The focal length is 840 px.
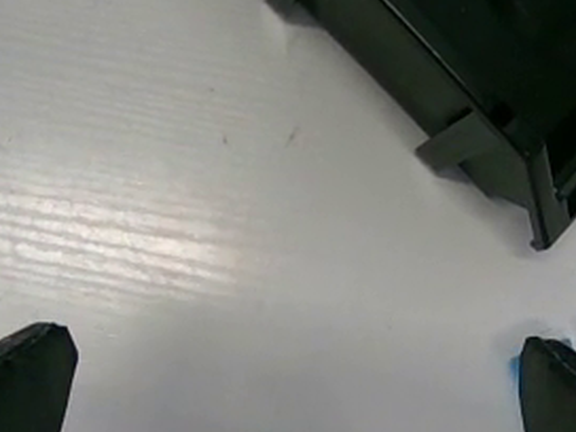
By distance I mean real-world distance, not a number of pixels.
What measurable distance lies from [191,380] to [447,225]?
12.3 centimetres

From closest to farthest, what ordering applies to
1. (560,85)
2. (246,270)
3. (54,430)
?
(54,430)
(246,270)
(560,85)

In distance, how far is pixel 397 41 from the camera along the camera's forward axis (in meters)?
0.29

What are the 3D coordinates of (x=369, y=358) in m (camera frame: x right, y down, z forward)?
(0.034, 0.059, 0.338)

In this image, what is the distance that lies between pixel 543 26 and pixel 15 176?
22.9 cm

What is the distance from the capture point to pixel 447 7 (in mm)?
355

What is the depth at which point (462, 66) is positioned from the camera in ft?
0.90

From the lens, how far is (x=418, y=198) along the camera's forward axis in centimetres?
34.8

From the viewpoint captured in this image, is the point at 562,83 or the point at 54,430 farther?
the point at 562,83

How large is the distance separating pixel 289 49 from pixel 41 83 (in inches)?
3.92

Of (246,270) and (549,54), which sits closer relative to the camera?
(246,270)

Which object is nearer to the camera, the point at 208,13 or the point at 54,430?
the point at 54,430

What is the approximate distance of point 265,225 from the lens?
338mm

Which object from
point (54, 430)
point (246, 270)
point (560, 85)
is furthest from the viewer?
point (560, 85)

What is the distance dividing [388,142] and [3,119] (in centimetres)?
15.4

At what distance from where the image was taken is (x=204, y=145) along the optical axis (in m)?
0.34

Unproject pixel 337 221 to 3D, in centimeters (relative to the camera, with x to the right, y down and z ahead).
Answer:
(2.1, 0.2, 34.2)

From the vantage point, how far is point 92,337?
32.5cm

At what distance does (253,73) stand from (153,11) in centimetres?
4.7

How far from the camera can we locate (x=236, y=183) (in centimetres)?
33.9

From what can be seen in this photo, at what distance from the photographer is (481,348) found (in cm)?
34.4

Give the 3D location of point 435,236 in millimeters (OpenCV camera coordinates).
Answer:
(62, 9, 347)

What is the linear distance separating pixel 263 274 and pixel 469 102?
111 mm
